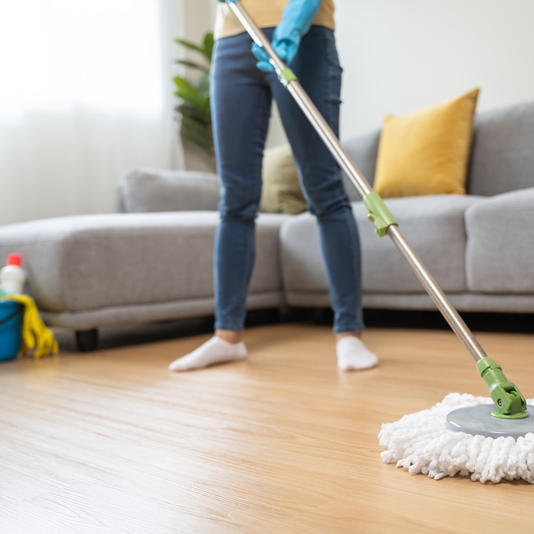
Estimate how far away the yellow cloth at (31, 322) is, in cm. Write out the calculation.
Edges: (21, 294), (41, 357)
Real size ≈ 19.5 cm
Apparent size = √((41 - 21)² + (357 - 294)²) = 66 px
Focal length ≈ 640 px
Distance from the camera = focal length × real size / apparent size = 640 × 19.5 / 66 = 189.1 cm
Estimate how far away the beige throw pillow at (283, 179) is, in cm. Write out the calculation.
Edges: (285, 144), (285, 213)
Real size ≈ 31.4 cm
Apparent size = 213 - 144 = 69 px
Distance from the camera = focal length × real size / apparent size = 640 × 31.4 / 69 = 291.2 cm
